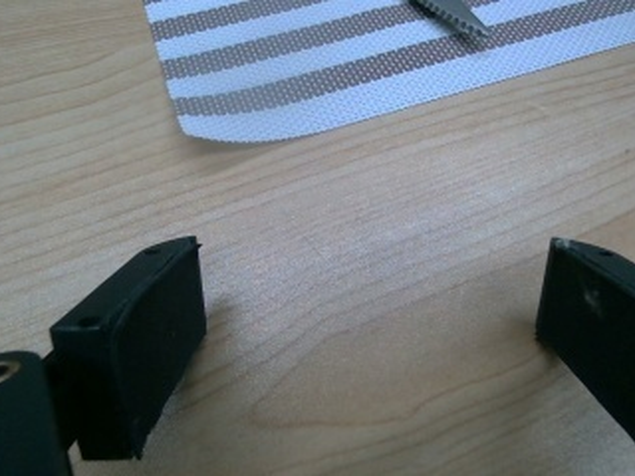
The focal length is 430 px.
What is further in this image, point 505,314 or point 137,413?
point 505,314

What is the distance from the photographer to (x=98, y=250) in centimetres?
11.4

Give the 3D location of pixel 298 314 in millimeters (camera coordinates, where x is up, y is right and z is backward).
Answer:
(-18, -4, -104)

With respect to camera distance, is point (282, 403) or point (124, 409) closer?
point (124, 409)

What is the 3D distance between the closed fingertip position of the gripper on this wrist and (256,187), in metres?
0.038

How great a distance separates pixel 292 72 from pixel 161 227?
67 millimetres

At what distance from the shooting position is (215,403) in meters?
0.095

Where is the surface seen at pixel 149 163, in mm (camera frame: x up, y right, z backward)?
(22, -49, -127)

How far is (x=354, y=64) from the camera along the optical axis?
0.144m

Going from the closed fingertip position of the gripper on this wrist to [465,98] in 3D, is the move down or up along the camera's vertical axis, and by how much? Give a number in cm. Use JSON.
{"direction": "up", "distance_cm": 5.3}

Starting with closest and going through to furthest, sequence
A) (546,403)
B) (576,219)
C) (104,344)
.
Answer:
1. (104,344)
2. (546,403)
3. (576,219)

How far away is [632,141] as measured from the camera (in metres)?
0.128

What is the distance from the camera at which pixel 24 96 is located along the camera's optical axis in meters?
0.140

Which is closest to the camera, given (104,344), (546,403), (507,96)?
(104,344)

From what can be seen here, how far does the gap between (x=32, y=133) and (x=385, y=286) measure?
11.6 cm

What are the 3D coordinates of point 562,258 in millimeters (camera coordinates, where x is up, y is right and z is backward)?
(-4, 46, -80)

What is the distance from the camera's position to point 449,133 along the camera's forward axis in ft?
0.427

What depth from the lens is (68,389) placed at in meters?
0.063

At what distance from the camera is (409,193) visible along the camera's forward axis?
12.0 centimetres

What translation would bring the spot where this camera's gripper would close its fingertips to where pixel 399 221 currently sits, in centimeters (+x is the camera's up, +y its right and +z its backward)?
(1.2, 0.9, -0.3)

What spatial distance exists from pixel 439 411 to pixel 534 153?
3.18 inches

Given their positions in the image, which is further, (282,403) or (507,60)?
(507,60)

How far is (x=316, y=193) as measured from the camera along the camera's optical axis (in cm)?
12.1

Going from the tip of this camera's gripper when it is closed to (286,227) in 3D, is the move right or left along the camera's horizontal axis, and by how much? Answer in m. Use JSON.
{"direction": "left", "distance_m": 0.021}

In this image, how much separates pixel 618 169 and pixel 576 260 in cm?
6.7
